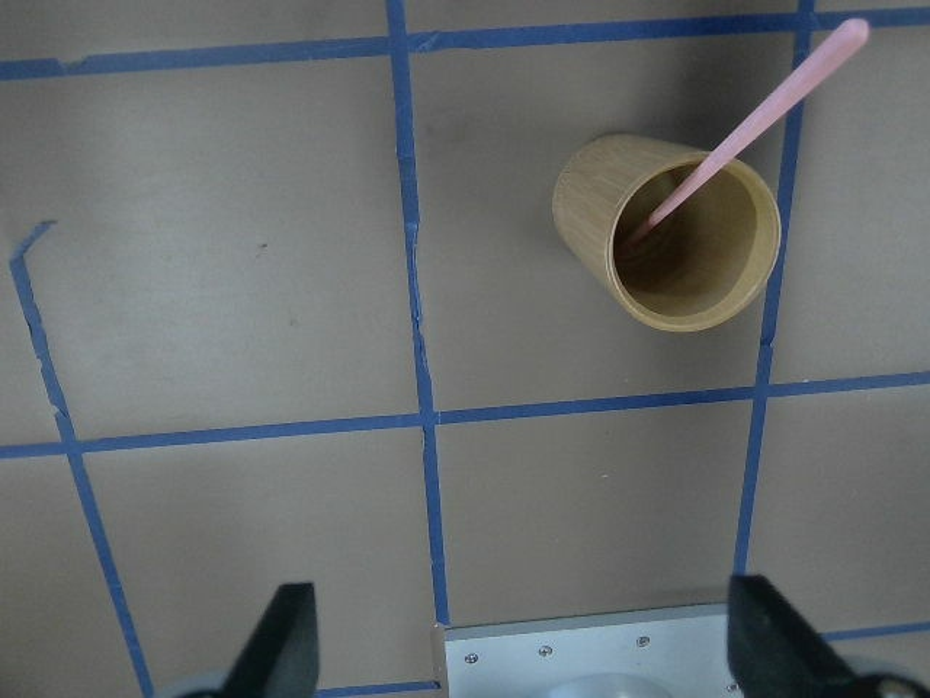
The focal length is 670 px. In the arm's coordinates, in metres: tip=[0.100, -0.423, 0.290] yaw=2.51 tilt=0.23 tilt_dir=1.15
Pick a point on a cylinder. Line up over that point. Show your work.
Cylinder: at (669, 234)
Spot straight below the gripper: (463, 298)
Error right in the image ≈ 0.125 m
Error up in the image ≈ 0.043 m
Image right, in the arm's axes = (cos(yaw), sin(yaw)) = (cos(2.51), sin(2.51)) = (-0.807, 0.590)
Image up, in the arm's axes = (-sin(yaw), cos(yaw)) = (-0.590, -0.807)
Move = error right * image right + error up * image up = 0.125 * (-0.807, 0.590) + 0.043 * (-0.590, -0.807) = (-0.126, 0.039) m
New position = tip + move = (0.100, -0.423) + (-0.126, 0.039) = (-0.026, -0.384) m
Distance to move = sqrt((-0.126)^2 + 0.039^2) = 0.132 m
Already lined up (within 0.02 m)? 0.132 >= 0.02, so no
